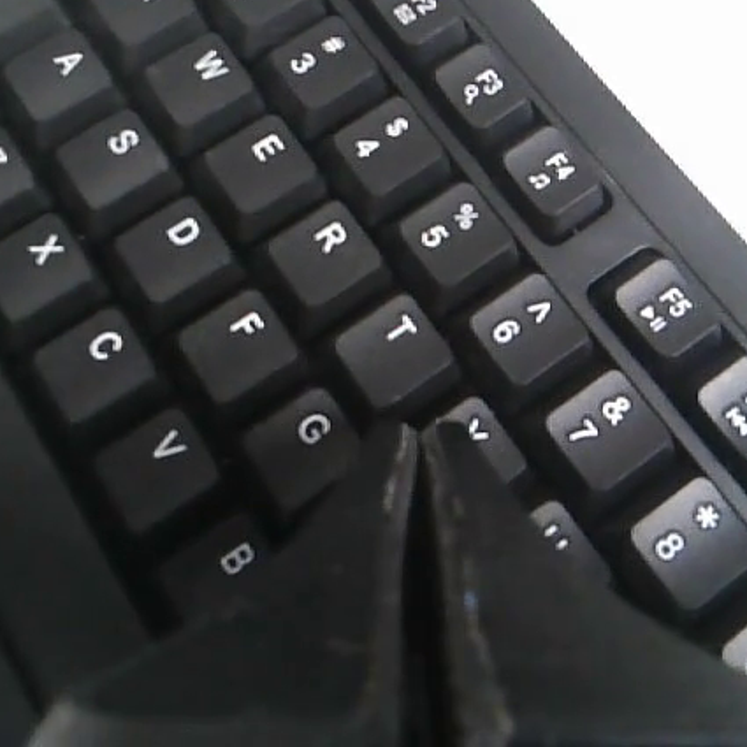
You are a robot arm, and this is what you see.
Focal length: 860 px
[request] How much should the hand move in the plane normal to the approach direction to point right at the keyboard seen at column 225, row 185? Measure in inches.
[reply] Left by 1.2 in, up by 1.6 in
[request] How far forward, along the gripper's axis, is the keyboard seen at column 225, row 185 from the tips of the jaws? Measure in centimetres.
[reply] 3.6 cm
